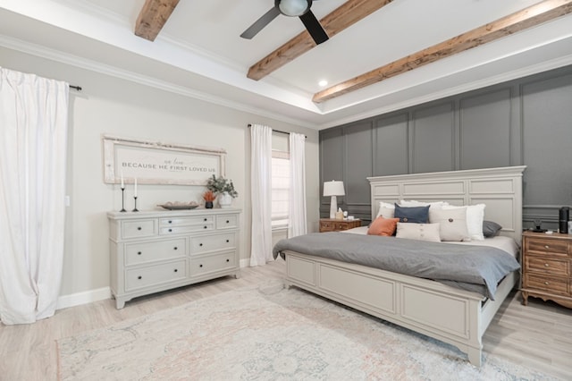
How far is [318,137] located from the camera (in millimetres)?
6055

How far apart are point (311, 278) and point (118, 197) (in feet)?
8.60

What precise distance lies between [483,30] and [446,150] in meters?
1.69

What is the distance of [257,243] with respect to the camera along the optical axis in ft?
15.4

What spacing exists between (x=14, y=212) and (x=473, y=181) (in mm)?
5480

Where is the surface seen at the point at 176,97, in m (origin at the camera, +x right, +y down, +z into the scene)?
(-1.61, -1.38, 3.89)

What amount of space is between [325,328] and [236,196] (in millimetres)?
2558

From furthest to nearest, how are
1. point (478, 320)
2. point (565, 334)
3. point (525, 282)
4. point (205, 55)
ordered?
point (205, 55)
point (525, 282)
point (565, 334)
point (478, 320)

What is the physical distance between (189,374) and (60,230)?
221 centimetres

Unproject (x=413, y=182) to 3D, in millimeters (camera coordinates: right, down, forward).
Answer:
(2097, -140, 4355)

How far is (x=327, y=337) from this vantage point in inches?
90.4

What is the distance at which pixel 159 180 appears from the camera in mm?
3654

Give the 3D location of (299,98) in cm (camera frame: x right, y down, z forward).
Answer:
(25, -165, 477)

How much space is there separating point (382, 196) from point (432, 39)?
8.09 ft

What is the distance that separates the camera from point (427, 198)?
4203 mm

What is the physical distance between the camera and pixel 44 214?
280cm

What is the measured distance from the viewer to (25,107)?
2.73 metres

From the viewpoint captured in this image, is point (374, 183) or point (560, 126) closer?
point (560, 126)

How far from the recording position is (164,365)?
1.96 m

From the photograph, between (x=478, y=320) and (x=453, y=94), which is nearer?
(x=478, y=320)

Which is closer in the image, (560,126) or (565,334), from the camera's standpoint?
(565,334)

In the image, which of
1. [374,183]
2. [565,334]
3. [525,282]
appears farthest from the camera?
[374,183]

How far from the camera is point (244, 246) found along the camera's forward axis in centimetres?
468
